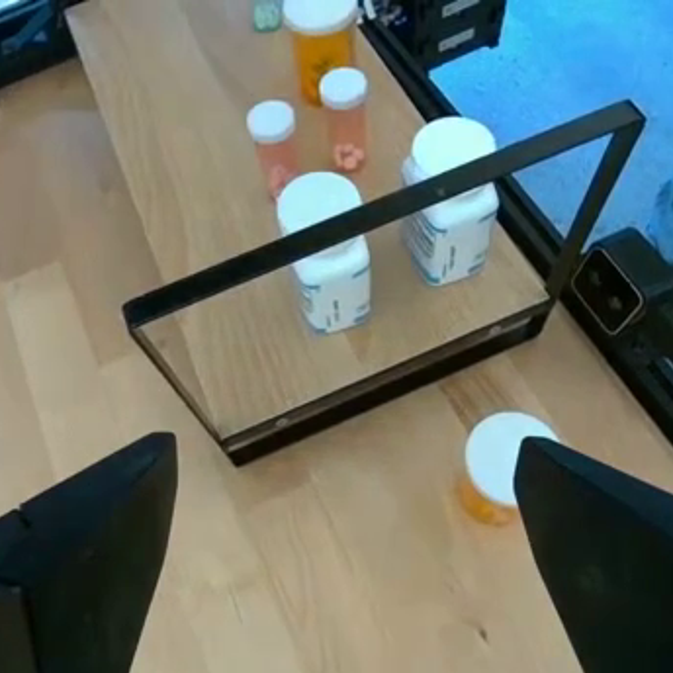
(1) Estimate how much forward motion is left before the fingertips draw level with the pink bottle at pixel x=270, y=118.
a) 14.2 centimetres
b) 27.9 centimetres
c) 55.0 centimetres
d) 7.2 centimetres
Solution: b
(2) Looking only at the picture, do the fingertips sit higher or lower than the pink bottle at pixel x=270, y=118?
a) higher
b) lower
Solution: b
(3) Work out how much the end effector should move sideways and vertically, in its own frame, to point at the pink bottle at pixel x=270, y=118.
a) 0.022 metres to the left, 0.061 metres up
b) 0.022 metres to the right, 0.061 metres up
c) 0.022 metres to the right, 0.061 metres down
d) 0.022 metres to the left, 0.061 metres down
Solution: a
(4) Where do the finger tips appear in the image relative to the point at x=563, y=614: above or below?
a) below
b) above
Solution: b
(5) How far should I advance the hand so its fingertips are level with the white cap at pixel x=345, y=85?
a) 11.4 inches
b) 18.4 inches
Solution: a
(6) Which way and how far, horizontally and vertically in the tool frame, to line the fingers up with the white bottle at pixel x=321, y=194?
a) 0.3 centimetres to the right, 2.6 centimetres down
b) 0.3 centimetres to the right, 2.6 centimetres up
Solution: b
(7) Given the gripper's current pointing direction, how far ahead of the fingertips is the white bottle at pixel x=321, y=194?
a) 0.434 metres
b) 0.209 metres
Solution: b
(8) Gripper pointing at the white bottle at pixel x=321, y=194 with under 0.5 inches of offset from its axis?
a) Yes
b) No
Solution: b
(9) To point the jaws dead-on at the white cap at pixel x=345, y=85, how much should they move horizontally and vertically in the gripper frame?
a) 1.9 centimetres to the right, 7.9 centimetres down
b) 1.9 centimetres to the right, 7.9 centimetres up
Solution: b
